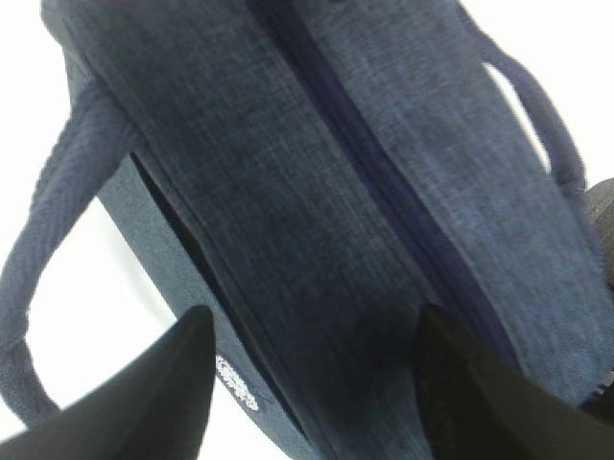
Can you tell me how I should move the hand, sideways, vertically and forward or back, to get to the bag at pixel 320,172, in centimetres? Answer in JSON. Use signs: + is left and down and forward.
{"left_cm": -0.1, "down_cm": -4.5, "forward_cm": 1.0}
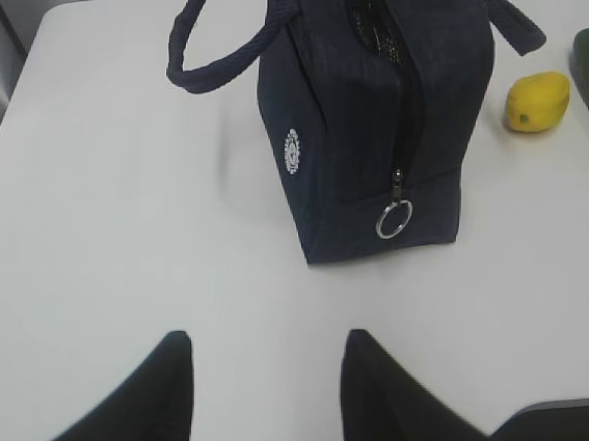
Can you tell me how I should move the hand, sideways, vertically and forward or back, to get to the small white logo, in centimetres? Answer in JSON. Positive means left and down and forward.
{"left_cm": -1.8, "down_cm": -1.3, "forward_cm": 21.1}
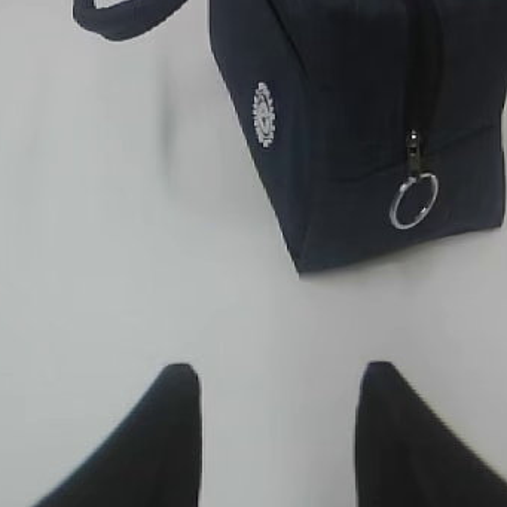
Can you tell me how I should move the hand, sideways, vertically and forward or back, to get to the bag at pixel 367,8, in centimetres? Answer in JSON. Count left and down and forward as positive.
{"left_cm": -3.0, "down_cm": -5.6, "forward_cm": 14.5}
